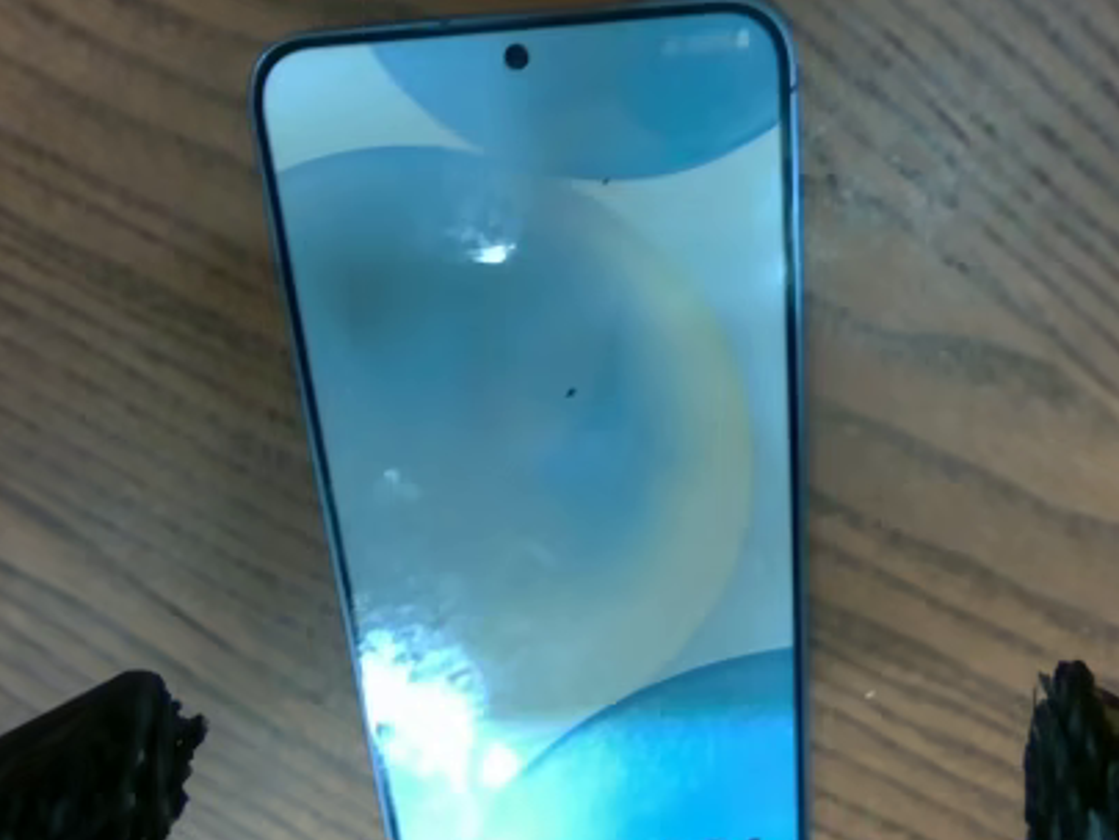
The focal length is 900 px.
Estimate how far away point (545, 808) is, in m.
0.158
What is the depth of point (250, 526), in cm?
15.1
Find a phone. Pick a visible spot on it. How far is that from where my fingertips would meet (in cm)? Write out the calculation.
Where the fingertips would meet: pixel (609, 725), depth ~ 9.5 cm
Phone: pixel (534, 169), depth ~ 12.7 cm
Forward = object depth - fingertip depth = 12.7 - 9.5 = 3.2 cm
Right of the fingertips ~ -1.1 cm
Down from the fingertips ~ -6.7 cm
Distance = sqrt(forward**2 + right**2 + down**2) = sqrt(3.2**2 + (-1.1)**2 + (-6.7)**2) = 7.5 cm
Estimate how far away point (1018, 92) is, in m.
0.135
